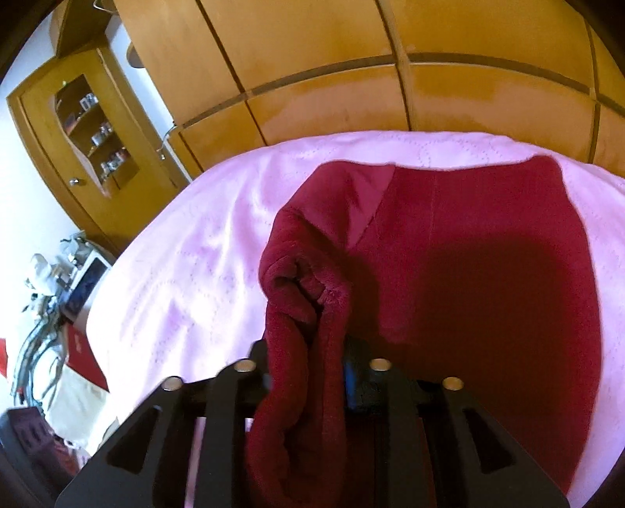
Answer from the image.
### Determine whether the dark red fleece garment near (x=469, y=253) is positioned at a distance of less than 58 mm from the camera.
No

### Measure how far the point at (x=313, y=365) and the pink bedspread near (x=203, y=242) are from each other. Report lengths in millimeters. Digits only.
288

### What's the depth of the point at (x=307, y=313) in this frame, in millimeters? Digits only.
104

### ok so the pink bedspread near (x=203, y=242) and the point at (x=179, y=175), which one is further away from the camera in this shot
point at (x=179, y=175)

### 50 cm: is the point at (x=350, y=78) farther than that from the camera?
No

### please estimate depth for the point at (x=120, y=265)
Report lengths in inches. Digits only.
15

